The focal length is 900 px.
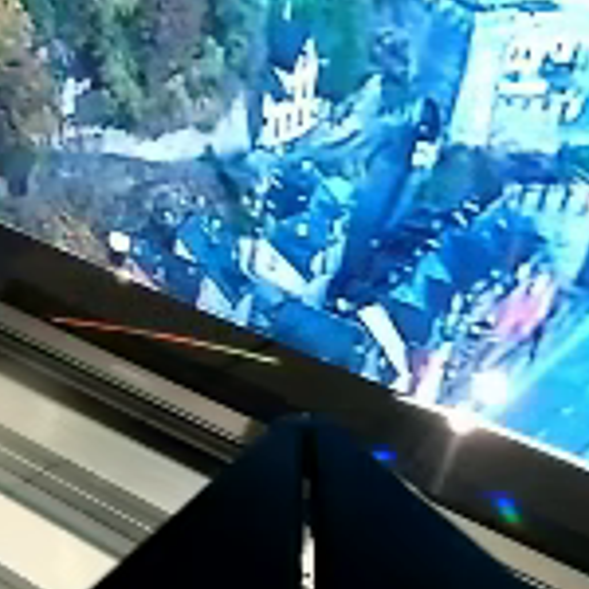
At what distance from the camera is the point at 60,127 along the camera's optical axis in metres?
0.274

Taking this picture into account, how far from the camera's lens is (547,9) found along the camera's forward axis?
21.6cm

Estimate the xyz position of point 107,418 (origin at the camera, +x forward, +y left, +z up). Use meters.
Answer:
(0.303, 0.064, -0.043)

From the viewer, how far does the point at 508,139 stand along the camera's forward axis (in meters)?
0.227

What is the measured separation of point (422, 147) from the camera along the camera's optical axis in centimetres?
23.6

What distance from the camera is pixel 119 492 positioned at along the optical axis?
31.1cm

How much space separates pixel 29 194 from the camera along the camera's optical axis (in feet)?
0.941

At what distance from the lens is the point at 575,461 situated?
24.7cm

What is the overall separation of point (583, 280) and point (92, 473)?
6.99 inches

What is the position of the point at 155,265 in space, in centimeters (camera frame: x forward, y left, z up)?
(27.7, 4.3, 0.9)

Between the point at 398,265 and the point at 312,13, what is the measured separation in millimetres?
69

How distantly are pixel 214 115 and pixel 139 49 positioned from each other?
2.9 centimetres

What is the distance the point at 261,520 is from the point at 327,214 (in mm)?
142

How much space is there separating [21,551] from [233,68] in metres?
0.207

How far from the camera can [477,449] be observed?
256mm

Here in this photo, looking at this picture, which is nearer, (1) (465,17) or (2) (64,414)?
(1) (465,17)

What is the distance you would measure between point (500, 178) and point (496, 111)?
16 mm

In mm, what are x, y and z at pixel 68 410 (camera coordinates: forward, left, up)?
(309, 79, -41)

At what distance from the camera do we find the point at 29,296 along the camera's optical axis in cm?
30.0
